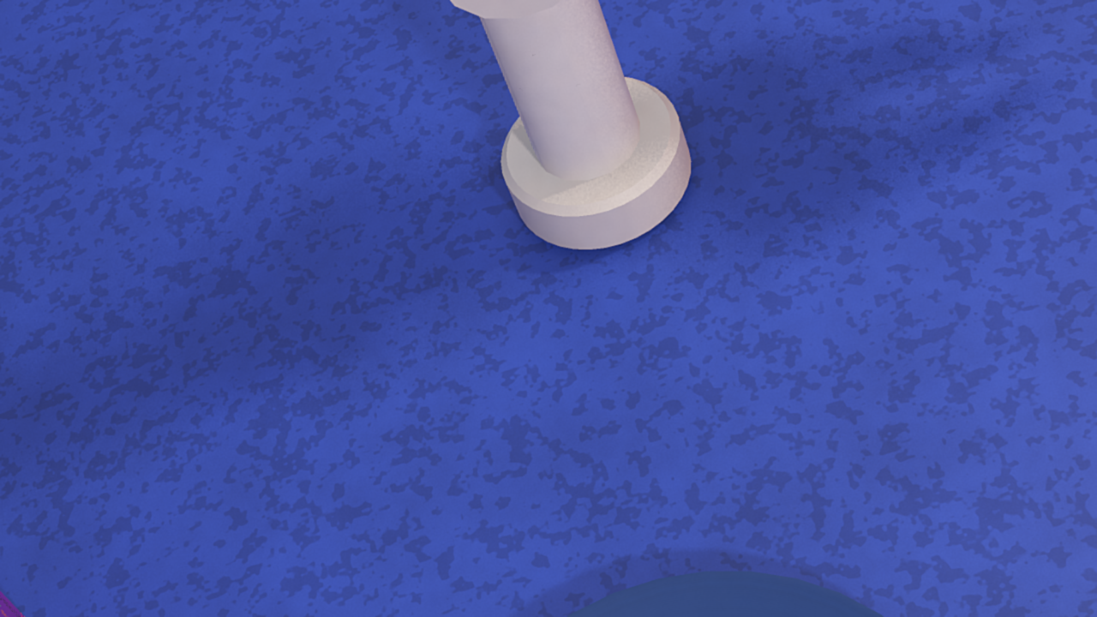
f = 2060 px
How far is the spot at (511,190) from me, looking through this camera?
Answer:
Approx. 41.6 inches.
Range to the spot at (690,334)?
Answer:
Approx. 39.8 inches.
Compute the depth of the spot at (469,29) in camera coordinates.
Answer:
Approx. 46.6 inches.
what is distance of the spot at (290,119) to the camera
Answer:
Approx. 46.4 inches.
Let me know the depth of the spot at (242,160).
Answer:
Approx. 46.0 inches.
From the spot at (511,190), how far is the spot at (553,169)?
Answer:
Approx. 1.0 inches.
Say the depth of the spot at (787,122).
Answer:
Approx. 42.5 inches.
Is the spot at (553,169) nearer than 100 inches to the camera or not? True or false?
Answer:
True.
